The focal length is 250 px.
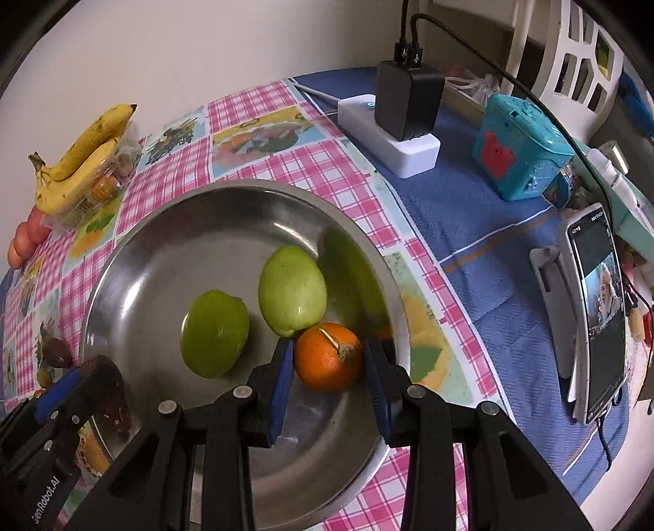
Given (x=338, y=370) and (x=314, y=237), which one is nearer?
(x=338, y=370)

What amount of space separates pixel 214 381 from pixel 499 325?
0.195 m

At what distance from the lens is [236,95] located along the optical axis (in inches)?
11.74

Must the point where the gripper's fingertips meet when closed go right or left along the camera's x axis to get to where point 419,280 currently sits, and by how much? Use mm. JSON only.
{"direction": "right", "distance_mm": 61}

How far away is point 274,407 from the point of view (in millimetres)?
71

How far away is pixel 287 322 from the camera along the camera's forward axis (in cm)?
12.7

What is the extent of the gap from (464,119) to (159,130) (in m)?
0.474

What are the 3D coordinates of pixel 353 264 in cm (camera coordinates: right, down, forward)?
(1.6, -0.9, 14.2)

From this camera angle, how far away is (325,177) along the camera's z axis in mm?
192

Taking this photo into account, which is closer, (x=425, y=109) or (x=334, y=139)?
(x=425, y=109)

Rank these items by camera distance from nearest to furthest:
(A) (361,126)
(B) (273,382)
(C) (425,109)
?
1. (B) (273,382)
2. (C) (425,109)
3. (A) (361,126)

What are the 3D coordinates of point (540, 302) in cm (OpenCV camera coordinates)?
(16.5, 1.7, 14.0)

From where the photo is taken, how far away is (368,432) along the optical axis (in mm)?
106

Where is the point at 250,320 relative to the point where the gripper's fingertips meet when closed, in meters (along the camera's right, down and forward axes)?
(-0.051, -0.010, 0.029)

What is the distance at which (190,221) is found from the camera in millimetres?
174

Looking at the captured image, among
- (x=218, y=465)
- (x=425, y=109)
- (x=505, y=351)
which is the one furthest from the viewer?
(x=425, y=109)

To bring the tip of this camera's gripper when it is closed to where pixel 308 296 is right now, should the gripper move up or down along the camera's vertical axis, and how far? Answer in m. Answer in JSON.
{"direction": "up", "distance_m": 0.028}

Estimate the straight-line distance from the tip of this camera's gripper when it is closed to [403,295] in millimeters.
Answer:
63

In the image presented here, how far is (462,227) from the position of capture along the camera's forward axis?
17.1 centimetres

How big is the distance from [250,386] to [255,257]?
0.112 metres

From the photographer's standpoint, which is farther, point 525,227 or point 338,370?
point 525,227

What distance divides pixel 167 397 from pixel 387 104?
11.07 inches

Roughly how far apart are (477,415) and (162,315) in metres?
0.202

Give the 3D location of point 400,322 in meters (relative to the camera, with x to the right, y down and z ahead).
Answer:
(0.037, 0.020, 0.118)

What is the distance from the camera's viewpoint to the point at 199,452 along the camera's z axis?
12.2 centimetres

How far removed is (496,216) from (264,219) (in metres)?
0.192

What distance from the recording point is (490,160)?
7.20 inches
